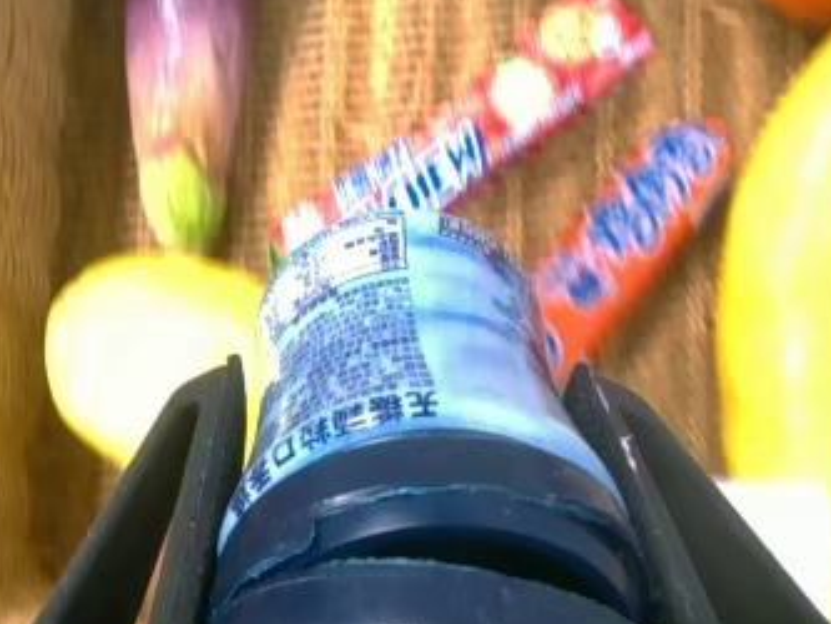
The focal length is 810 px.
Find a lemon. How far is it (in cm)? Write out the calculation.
Pixel: (155, 313)
Opposite edges: (55, 398), (249, 274)
Apparent size = √((249 - 55)² + (398 - 274)²) = 230 px
True size ≈ 6.0 cm
Depth = focal length × true size / apparent size = 810 × 6.0 / 230 = 21.1 cm
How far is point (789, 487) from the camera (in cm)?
17.9
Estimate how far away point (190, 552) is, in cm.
8.7
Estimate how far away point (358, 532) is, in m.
0.07
